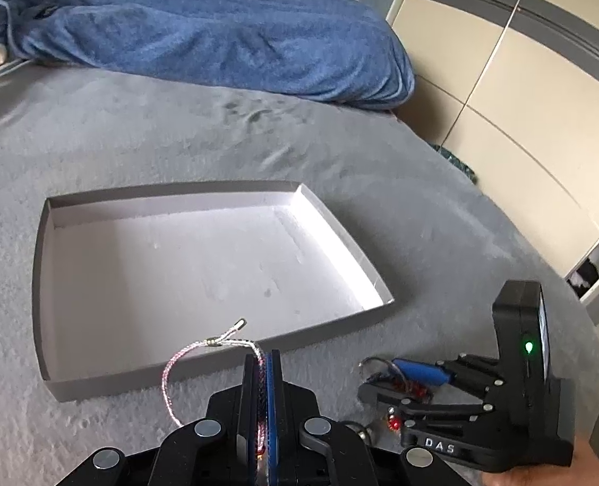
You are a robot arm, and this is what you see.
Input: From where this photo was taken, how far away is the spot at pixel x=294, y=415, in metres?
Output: 0.08 m.
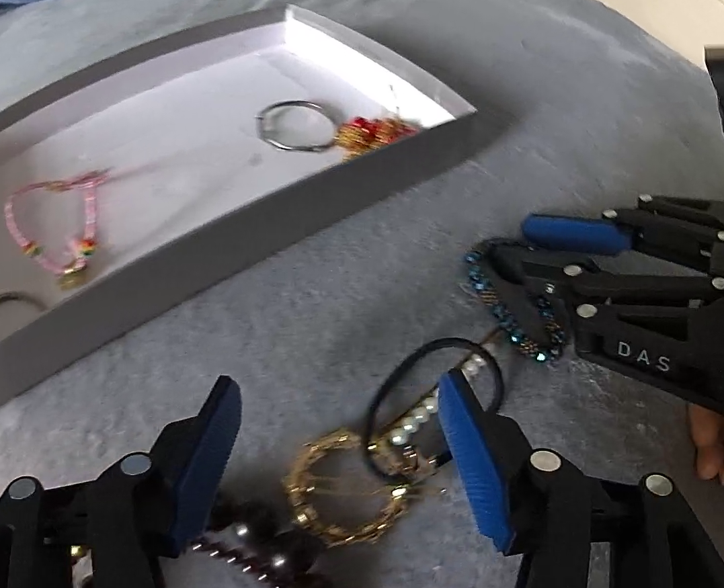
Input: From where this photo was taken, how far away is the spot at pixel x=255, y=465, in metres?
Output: 0.13 m.
